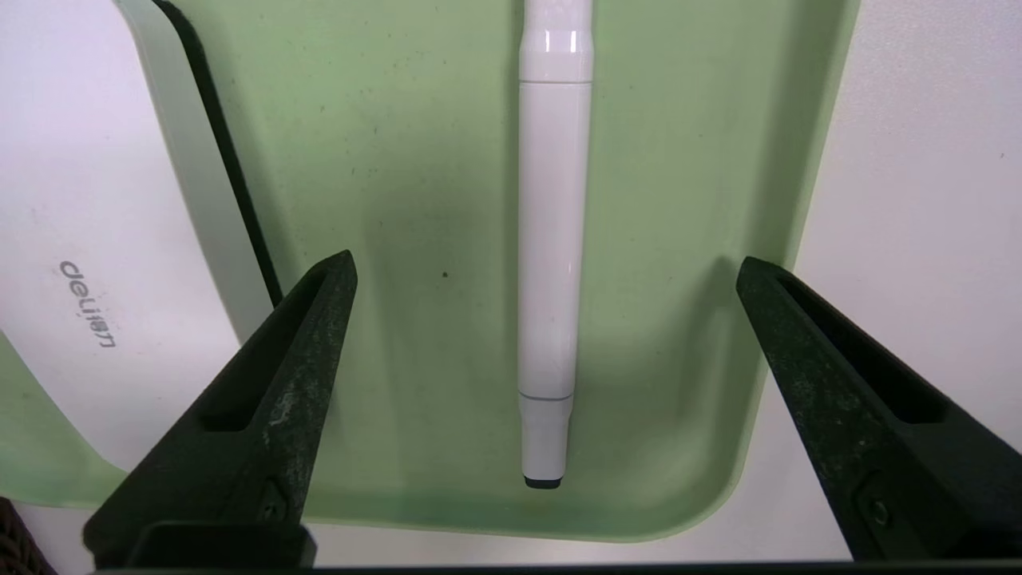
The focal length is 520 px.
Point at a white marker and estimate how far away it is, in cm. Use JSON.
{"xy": [555, 65], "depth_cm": 10.6}
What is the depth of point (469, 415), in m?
0.16
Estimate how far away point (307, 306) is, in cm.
10.1
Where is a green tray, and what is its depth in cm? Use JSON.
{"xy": [367, 85], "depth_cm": 12.2}
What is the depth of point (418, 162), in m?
0.13
